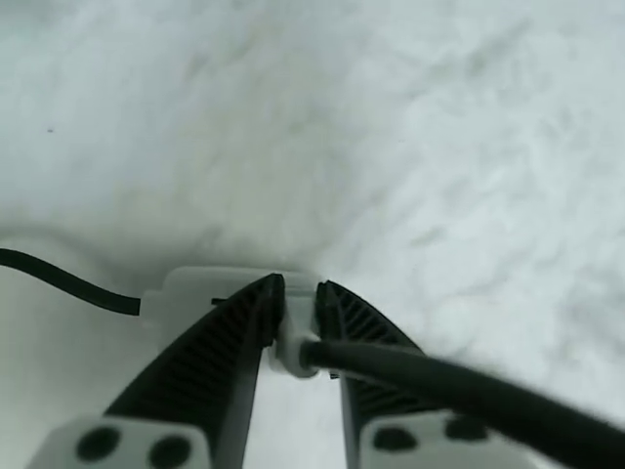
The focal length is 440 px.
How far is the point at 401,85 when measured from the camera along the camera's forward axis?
0.13 m

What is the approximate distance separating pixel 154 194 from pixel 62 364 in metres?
0.06

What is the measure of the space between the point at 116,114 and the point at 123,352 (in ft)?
0.23

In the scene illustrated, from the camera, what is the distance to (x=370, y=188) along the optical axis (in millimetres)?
135

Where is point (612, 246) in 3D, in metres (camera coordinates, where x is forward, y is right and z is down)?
(0.136, 0.093, 0.006)

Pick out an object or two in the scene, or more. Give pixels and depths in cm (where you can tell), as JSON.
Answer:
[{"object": "small white plug", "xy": [290, 355]}, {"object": "thick black cable", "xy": [468, 391]}, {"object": "white block", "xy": [185, 287], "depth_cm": 13.1}]

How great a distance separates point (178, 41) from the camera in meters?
0.13

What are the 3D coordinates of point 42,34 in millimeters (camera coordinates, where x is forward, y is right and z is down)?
(128, -76, -56)

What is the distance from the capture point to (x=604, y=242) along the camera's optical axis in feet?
0.45

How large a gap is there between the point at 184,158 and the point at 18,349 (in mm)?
77

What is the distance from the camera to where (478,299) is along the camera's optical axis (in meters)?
0.14

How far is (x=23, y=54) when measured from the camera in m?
0.13

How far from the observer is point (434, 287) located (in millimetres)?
138

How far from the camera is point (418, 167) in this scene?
0.14m

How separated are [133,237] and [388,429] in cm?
9.3
